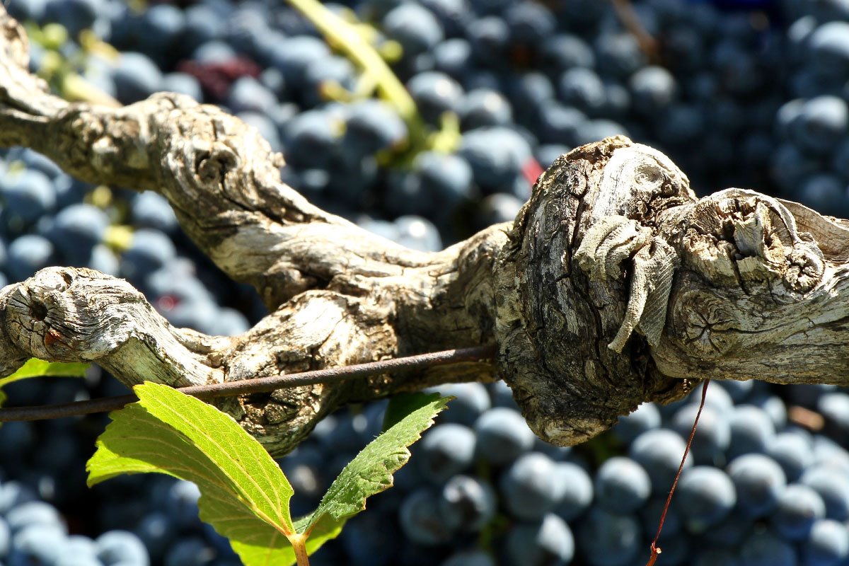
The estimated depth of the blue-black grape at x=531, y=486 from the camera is 0.327 m.
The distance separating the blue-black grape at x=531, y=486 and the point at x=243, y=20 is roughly 0.175 m.
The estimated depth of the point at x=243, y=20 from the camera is 0.411 m.
